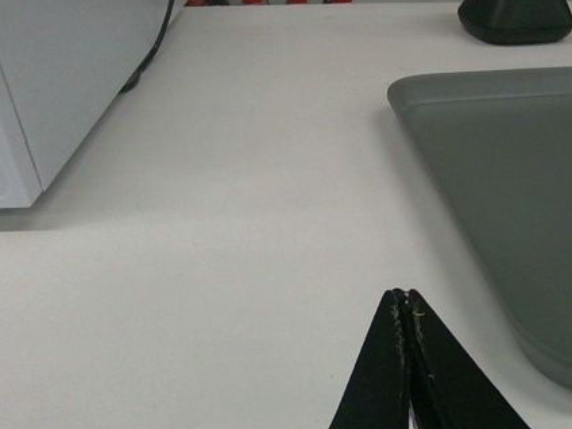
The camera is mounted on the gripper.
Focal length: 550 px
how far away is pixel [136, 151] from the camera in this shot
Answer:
about 34.7 cm
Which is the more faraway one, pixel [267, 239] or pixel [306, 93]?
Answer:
pixel [306, 93]
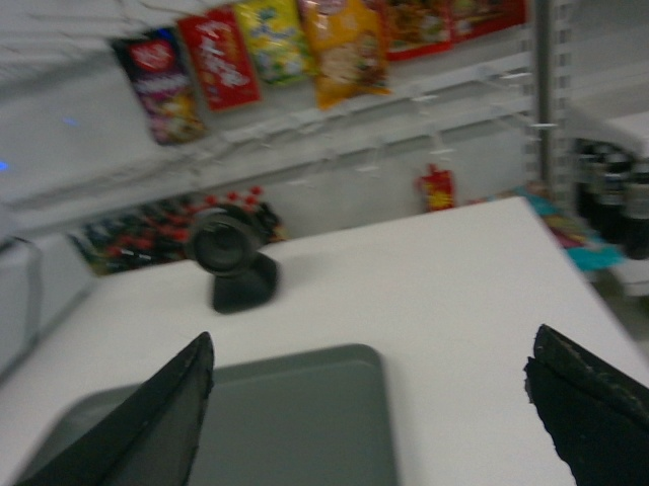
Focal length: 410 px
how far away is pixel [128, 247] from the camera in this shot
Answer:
about 111.1 cm
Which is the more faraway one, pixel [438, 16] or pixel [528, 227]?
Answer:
pixel [438, 16]
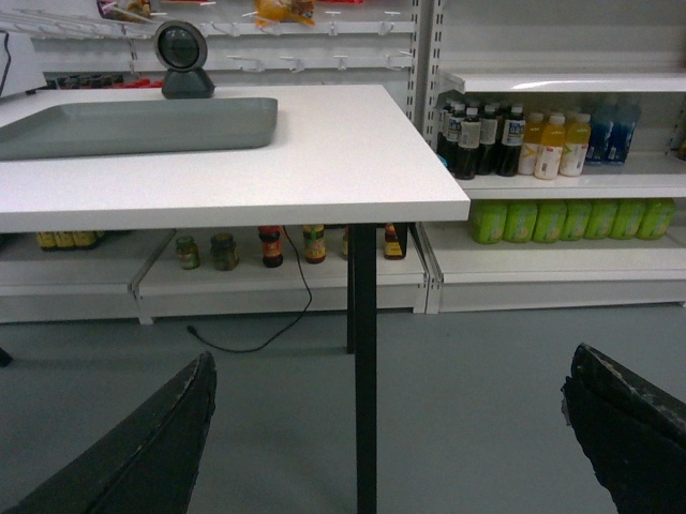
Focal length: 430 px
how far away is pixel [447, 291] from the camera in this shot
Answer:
about 148.7 cm
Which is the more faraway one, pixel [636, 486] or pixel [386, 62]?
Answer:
pixel [386, 62]
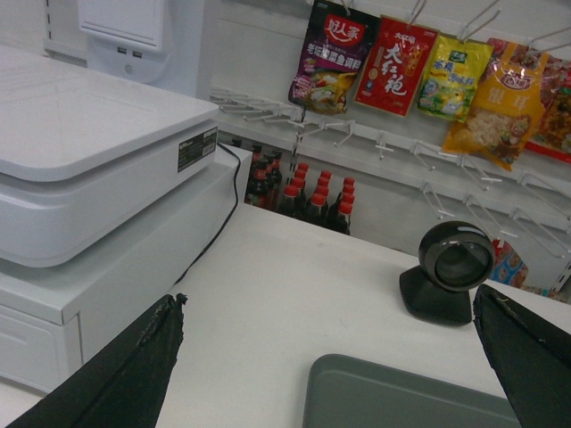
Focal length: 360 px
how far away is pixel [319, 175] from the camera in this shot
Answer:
about 120.6 cm
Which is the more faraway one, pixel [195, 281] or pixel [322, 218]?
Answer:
pixel [322, 218]
